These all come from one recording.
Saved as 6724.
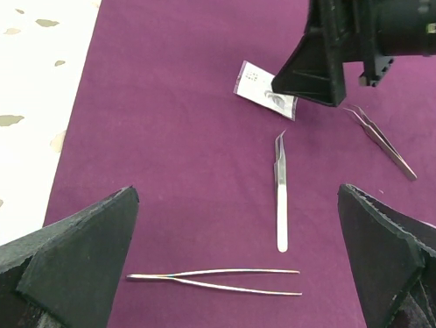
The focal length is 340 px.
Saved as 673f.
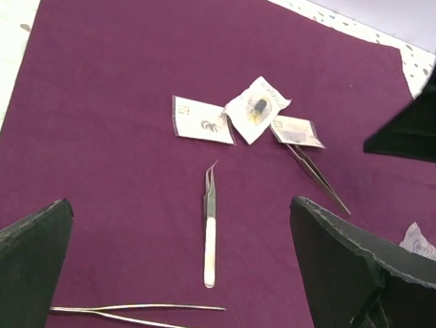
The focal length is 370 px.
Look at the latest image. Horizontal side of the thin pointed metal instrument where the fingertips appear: right
